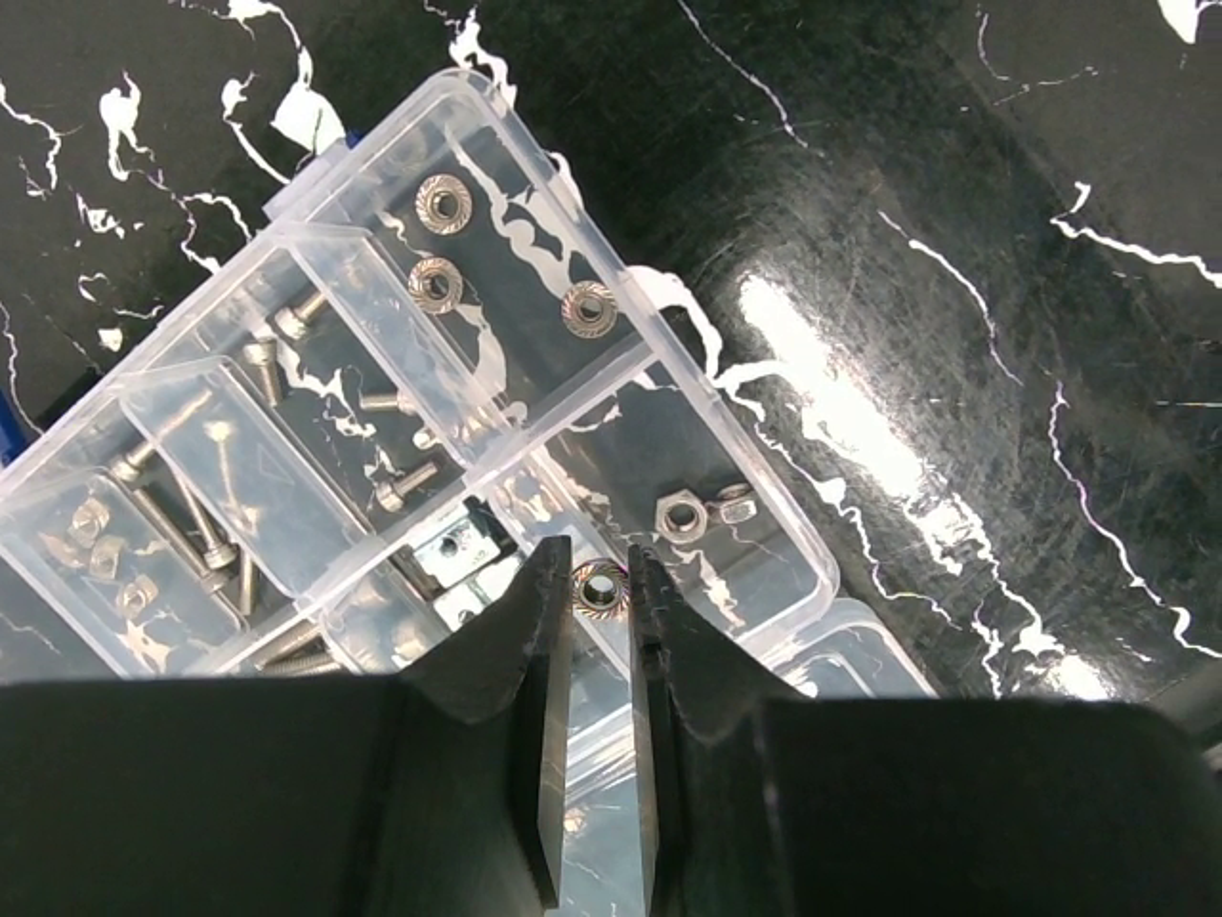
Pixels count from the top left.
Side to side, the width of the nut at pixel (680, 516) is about 1.3 cm.
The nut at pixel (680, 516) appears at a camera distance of 19.4 cm.
